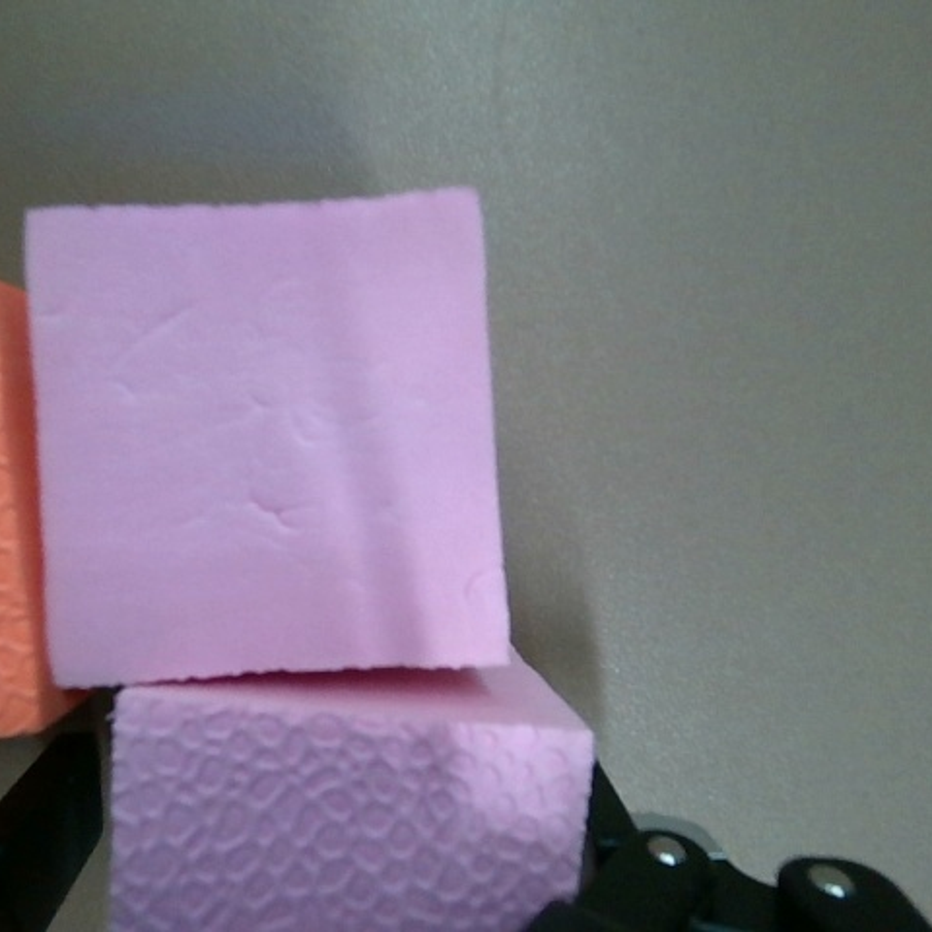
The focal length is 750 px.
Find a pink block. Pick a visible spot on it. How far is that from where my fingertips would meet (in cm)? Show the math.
Where the fingertips would meet: at (321, 742), depth ≈ 16.4 cm
Pink block: at (265, 389), depth ≈ 9.8 cm
Forward = object depth - fingertip depth = 9.8 - 16.4 = -6.6 cm
Right of the fingertips ≈ -0.3 cm
Down from the fingertips ≈ -7.0 cm
Total distance = √(forward² + right² + down²) = √((-6.6)² + (-0.3)² + (-7.0)²) = 9.6 cm
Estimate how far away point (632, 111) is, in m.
0.16
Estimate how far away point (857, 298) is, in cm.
15.6
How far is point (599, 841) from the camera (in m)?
0.11
